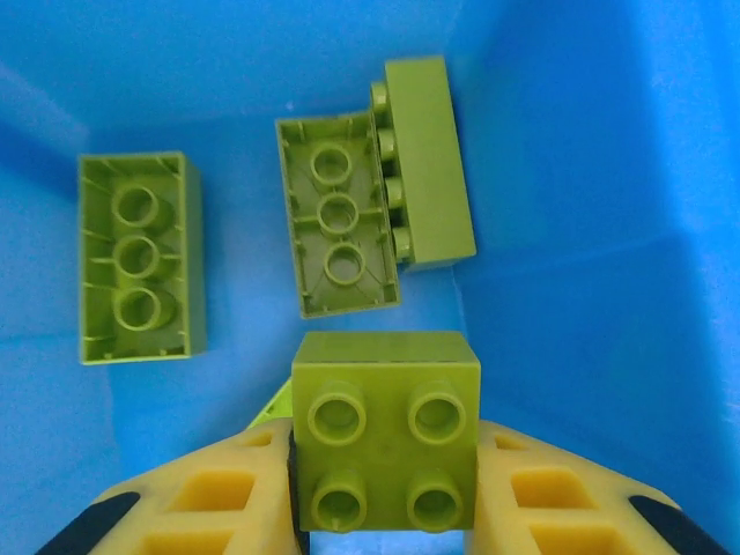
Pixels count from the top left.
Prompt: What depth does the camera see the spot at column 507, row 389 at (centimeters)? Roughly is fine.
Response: 13 centimeters

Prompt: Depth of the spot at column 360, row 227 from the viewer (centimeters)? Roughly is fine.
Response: 15 centimeters

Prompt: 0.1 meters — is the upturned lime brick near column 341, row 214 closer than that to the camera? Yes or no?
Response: no

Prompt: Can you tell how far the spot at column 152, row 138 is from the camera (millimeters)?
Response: 158 millimeters

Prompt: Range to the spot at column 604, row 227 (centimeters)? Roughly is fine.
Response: 8 centimeters

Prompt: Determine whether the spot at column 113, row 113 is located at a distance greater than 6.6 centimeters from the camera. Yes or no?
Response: yes

